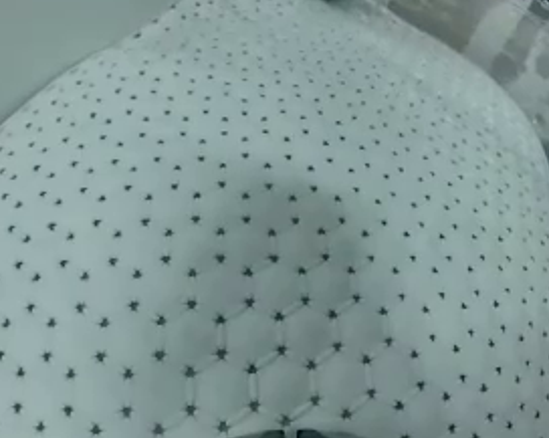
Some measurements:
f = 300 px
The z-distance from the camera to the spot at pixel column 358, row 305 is 12.9 cm.
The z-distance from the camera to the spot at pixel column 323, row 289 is 13.5 cm.
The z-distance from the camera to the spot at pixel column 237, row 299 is 12.2 cm.
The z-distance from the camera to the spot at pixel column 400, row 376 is 11.4 cm.
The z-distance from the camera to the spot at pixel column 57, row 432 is 8.2 cm.
